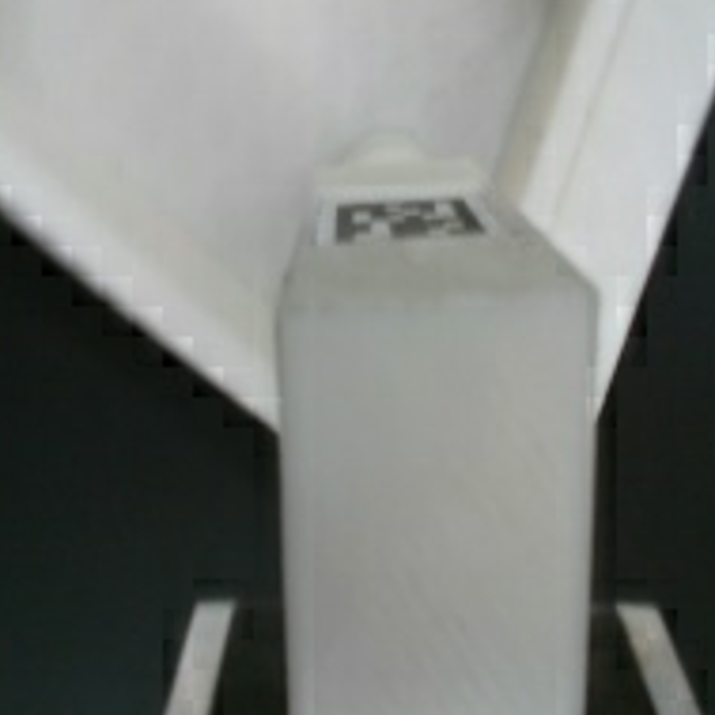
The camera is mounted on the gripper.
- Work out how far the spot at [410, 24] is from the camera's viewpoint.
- 5.5 inches
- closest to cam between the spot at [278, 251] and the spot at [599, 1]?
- the spot at [599, 1]
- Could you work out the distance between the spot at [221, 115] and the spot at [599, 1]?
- 3.3 inches
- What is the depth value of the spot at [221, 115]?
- 5.6 inches
